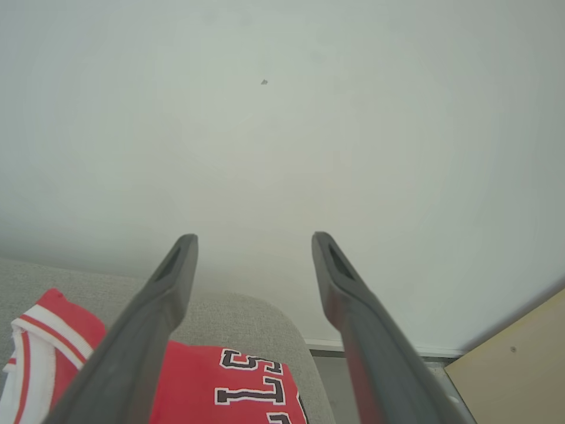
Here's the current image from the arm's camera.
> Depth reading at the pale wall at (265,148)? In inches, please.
13.4 inches
